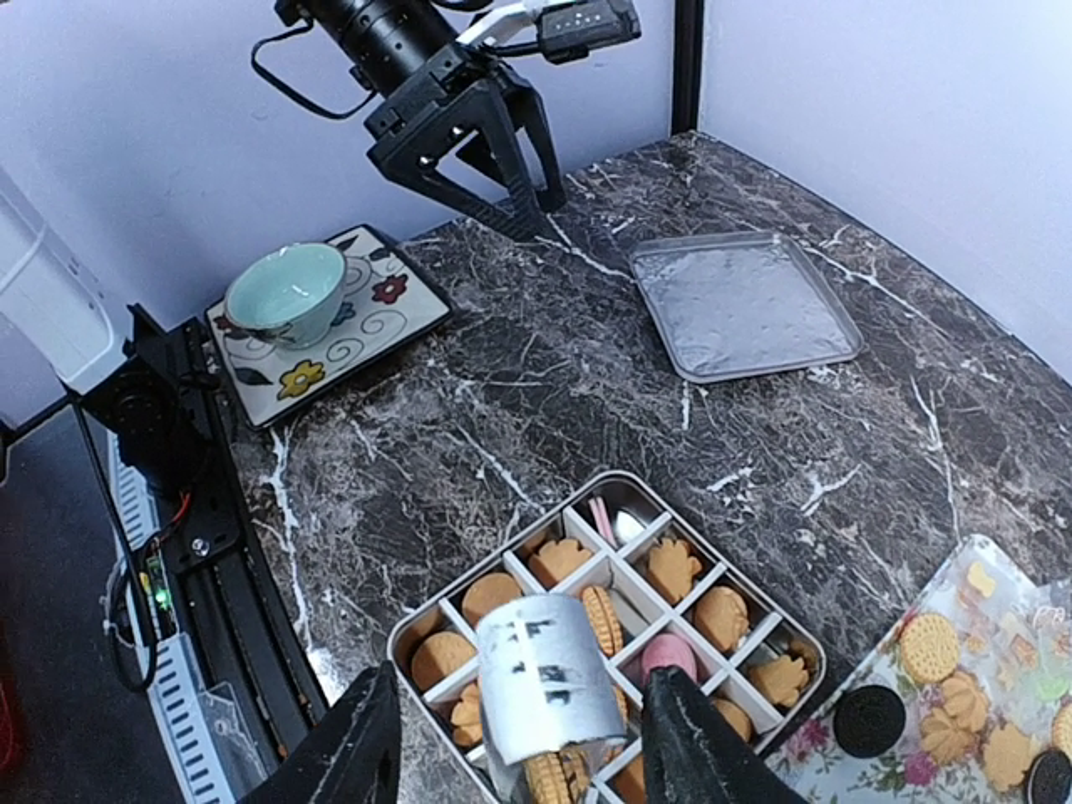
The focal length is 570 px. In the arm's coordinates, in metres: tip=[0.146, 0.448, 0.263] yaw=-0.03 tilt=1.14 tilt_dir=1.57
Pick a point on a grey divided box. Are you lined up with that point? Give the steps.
Grey divided box: pixel (642, 520)
Going straight down, the gripper lands at: (522, 694)
Gap right in the image ≈ 0.061 m
Gap up in the image ≈ 0.145 m
Image right, in the arm's axes = (cos(yaw), sin(yaw)) = (cos(-0.03), sin(-0.03)) = (1.000, -0.030)
Image up, in the arm's axes = (-sin(yaw), cos(yaw)) = (0.030, 1.000)
Move = gap right × image right + gap up × image up = 0.061 × (1.000, -0.030) + 0.145 × (0.030, 1.000) = (0.065, 0.143) m
Goal = tip + move = (0.146, 0.448) + (0.065, 0.143) = (0.211, 0.591) m
Distance to move = √(0.065² + 0.143²) = 0.157 m
Lined up (within 0.02 m)? 0.157 ≥ 0.02, so no
